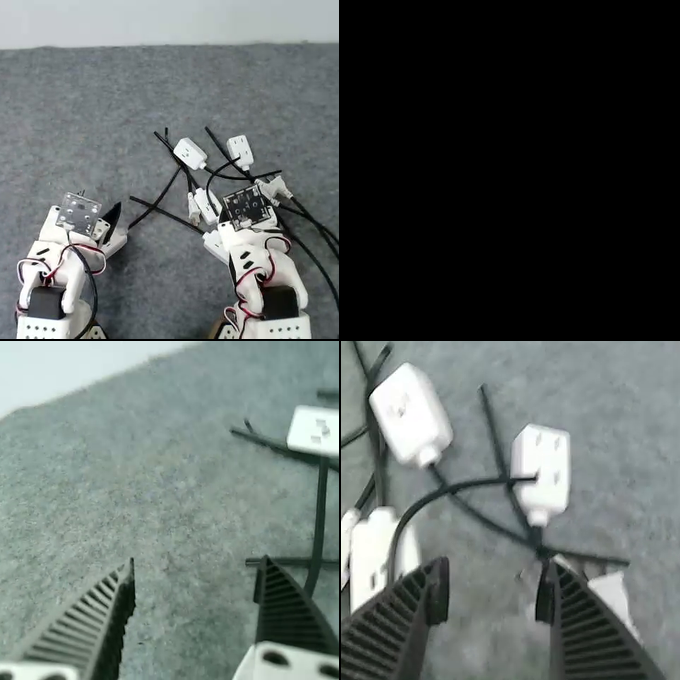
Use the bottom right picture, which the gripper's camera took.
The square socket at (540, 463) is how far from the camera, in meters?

The depth of the square socket at (540, 463) is 0.237 m.

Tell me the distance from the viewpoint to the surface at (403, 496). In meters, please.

The surface at (403, 496) sits 0.217 m from the camera.

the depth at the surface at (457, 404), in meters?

Looking through the camera, the surface at (457, 404) is about 0.266 m away.

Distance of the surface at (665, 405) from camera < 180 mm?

No.

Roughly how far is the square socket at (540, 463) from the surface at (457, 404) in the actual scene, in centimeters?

The surface at (457, 404) lies at a distance from the square socket at (540, 463) of about 7.3 cm.

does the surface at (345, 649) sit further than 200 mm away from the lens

No.

